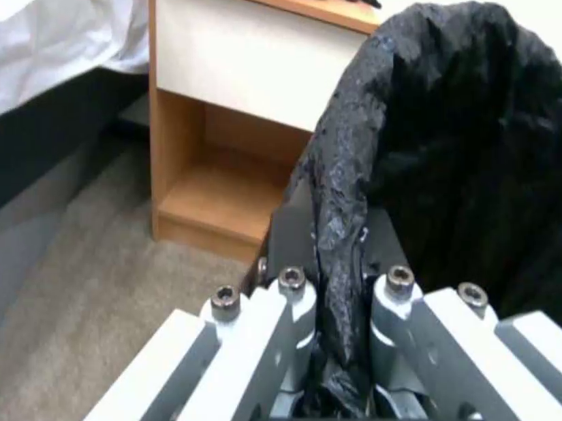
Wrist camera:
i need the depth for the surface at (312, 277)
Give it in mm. 93 millimeters
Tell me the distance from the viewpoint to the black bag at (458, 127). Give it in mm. 186 millimeters
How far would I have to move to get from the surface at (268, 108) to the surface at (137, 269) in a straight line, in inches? 15 inches
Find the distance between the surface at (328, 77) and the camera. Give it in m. 0.56 meters
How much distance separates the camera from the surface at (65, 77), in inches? 18 inches
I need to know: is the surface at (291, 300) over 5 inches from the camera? no
